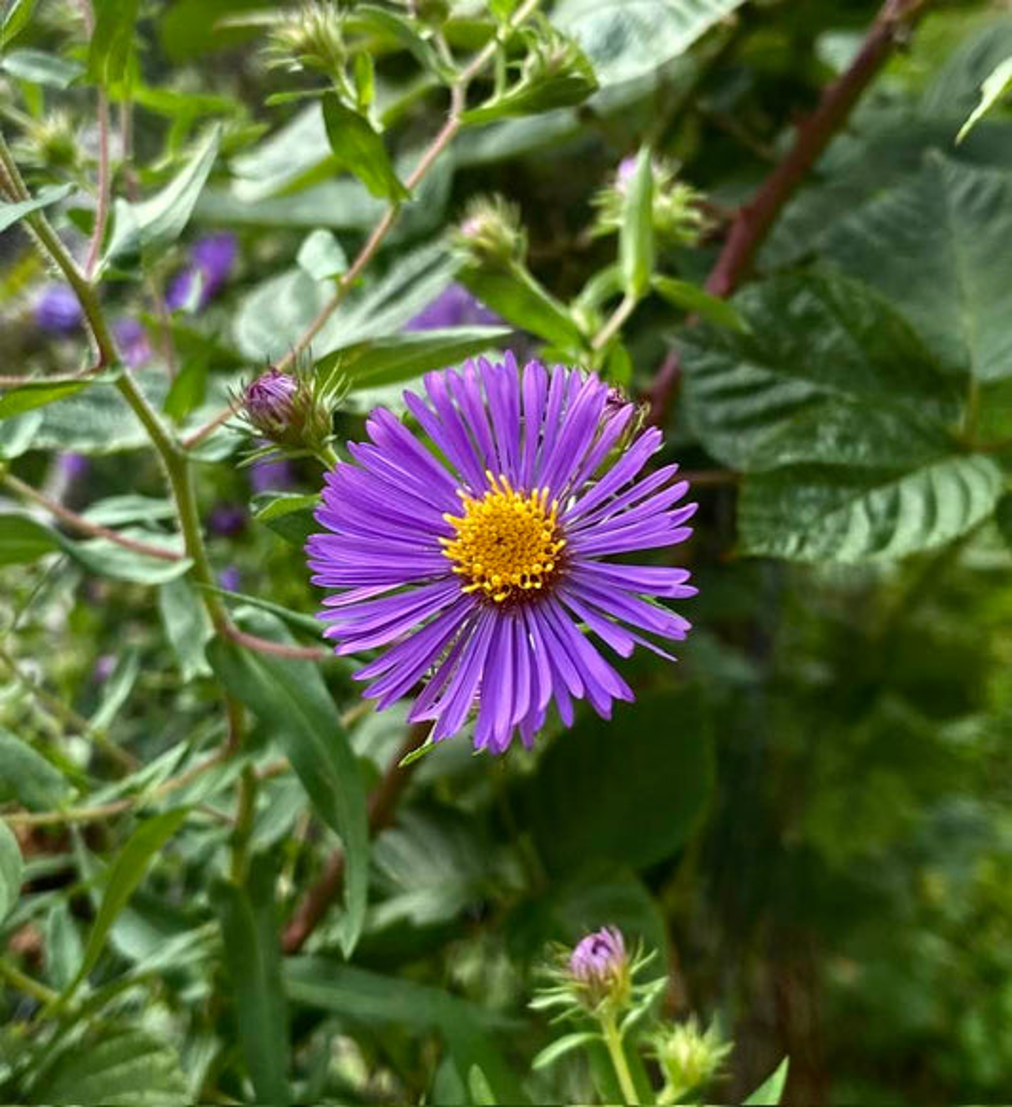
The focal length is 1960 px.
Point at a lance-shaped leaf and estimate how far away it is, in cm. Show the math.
Pixel: (361, 149)
Opposite edges: (323, 97), (397, 200)
Apparent size = √((397 − 323)² + (200 − 97)²) = 127 px
True size ≈ 1.4 cm
Depth = focal length × true size / apparent size = 1960 × 1.4 / 127 = 21.6 cm
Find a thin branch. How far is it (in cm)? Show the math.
Pixel: (335, 861)
Opposite edges: (285, 952), (428, 726)
Apparent size = √((428 − 285)² + (952 − 726)²) = 267 px
True size ≈ 3.4 cm
Depth = focal length × true size / apparent size = 1960 × 3.4 / 267 = 25.0 cm
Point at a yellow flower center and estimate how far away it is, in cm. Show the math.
Pixel: (506, 542)
Opposite edges: (485, 595), (524, 492)
Apparent size = √((524 − 485)² + (595 − 492)²) = 110 px
True size ≈ 1.1 cm
Depth = focal length × true size / apparent size = 1960 × 1.1 / 110 = 19.6 cm
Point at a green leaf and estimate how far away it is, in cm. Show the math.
Pixel: (304, 749)
Opposite edges: (247, 619), (357, 938)
Apparent size = √((357 − 247)² + (938 − 619)²) = 337 px
True size ≈ 3.7 cm
Depth = focal length × true size / apparent size = 1960 × 3.7 / 337 = 21.5 cm
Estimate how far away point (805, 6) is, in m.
0.317
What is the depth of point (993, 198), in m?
0.274
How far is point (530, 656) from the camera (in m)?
0.186
